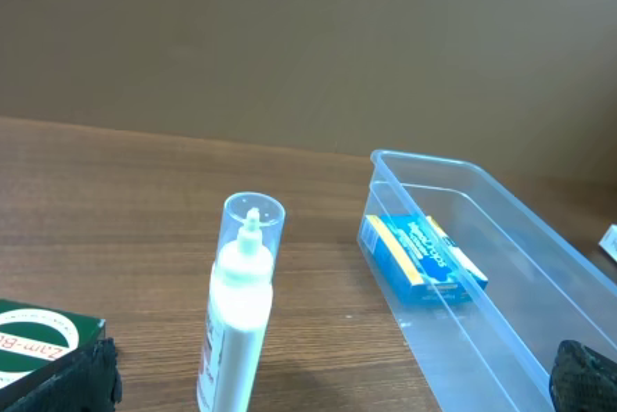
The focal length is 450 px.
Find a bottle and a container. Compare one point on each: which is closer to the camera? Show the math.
Bottle: pixel (240, 294), depth ≈ 21.4 cm
Container: pixel (483, 341), depth ≈ 27.2 cm
Compare the depths: 21.4 < 27.2
Closer: bottle
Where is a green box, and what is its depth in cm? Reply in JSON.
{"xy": [21, 335], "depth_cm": 25.3}
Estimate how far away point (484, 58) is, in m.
0.657
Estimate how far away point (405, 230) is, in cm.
36.9
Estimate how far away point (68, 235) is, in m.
0.373
